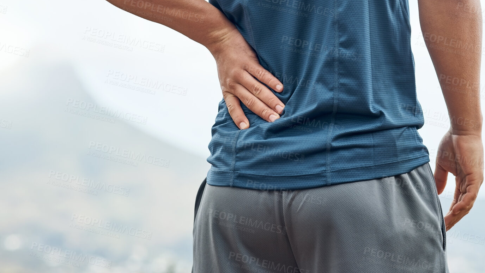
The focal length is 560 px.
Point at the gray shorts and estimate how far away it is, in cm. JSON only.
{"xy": [322, 228], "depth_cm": 83.6}
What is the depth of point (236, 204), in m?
0.896
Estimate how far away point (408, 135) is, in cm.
88.1
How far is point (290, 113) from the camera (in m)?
0.892
